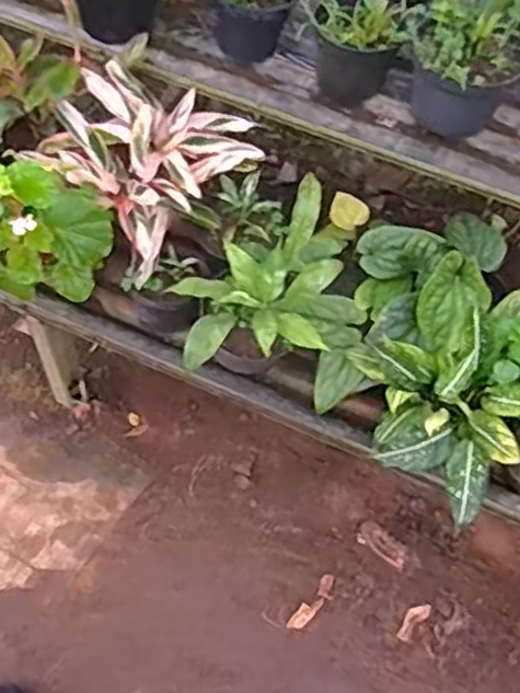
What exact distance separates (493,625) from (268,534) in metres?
0.487

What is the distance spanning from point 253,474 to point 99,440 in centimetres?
35.7

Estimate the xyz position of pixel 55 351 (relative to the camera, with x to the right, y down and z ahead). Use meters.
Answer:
(-0.433, 0.013, 1.555)

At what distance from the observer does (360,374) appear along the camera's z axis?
1164mm

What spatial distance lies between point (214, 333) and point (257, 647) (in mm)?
744

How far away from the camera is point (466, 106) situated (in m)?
1.224

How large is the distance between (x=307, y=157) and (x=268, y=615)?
1.319 m

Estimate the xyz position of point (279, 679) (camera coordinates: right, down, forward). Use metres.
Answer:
(0.036, 0.650, 1.451)

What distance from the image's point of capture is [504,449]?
3.651 ft

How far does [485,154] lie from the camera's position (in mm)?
1226

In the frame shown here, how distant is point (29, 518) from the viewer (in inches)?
61.45

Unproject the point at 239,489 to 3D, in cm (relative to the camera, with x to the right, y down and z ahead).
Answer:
(-4.8, 31.5, 163.1)

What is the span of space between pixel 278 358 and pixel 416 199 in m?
1.026

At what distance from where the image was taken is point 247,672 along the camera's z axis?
57.46 inches

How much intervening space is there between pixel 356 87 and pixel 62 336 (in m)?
0.775

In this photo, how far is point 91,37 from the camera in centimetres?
125.5

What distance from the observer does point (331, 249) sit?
1280 mm

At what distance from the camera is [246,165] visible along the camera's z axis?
1295 mm
